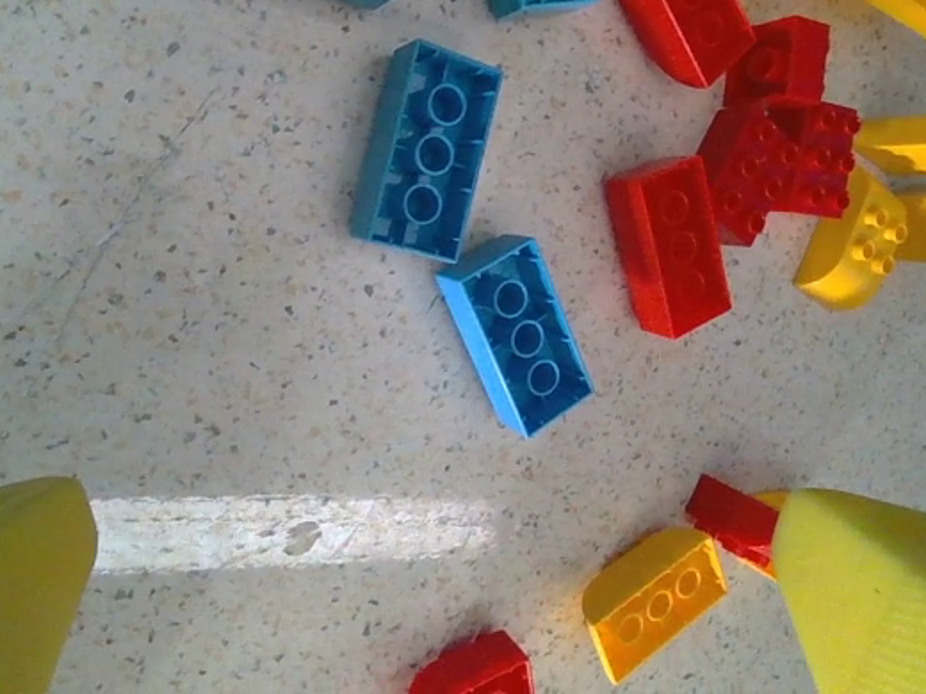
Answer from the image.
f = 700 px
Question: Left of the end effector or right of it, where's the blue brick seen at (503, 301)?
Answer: right

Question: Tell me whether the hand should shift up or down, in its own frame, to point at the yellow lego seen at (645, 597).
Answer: down

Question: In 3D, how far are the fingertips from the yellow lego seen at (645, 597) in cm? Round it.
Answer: 23 centimeters

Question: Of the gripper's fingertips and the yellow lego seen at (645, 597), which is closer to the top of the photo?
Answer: the gripper's fingertips

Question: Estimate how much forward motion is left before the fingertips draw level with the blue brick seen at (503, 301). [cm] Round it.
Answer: 14 centimeters

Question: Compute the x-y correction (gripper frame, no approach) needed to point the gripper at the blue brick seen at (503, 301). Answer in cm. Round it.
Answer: right 2 centimeters; down 5 centimeters

